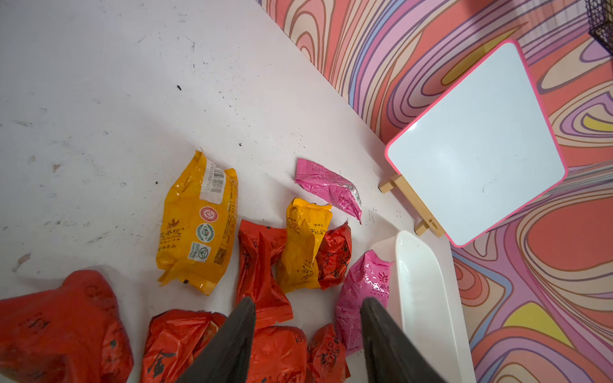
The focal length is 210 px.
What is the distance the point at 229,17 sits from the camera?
344 millimetres

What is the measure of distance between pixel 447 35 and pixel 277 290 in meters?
0.54

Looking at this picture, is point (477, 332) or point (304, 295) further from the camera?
point (477, 332)

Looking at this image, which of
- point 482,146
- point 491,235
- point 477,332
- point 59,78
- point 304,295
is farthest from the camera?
point 491,235

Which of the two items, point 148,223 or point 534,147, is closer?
point 148,223

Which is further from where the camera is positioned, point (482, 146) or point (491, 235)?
point (491, 235)

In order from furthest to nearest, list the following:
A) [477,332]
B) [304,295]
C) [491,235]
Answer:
[491,235] > [477,332] > [304,295]

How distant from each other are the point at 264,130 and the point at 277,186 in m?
0.08

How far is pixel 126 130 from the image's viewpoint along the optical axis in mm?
198

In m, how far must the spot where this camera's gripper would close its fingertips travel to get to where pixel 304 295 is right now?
0.19

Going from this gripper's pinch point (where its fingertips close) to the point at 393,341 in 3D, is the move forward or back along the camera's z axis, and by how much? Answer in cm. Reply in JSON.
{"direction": "back", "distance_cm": 2.7}

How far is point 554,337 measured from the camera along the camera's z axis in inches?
19.33

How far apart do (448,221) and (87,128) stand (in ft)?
2.08

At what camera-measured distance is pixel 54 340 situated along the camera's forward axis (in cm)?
10.8

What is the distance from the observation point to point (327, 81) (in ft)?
1.61

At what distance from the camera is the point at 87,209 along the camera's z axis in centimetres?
16.4

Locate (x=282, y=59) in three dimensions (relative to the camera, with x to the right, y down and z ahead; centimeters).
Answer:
(-4.7, -22.7, 40.2)

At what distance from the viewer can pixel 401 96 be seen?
0.53m

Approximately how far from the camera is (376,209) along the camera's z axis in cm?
45.2

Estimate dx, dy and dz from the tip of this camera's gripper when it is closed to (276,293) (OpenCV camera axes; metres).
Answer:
(-0.031, 0.046, 0.116)

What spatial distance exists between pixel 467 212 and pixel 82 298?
0.64 metres

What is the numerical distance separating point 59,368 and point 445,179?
569mm

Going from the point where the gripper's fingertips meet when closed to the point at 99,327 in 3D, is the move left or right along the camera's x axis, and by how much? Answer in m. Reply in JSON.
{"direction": "left", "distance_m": 0.121}

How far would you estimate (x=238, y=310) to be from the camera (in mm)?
83

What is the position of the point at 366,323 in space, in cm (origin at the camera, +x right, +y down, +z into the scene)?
(2.5, 5.3, 9.0)

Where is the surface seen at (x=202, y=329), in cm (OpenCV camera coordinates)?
(-8.0, 10.0, 16.3)

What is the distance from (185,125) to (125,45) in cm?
9.3
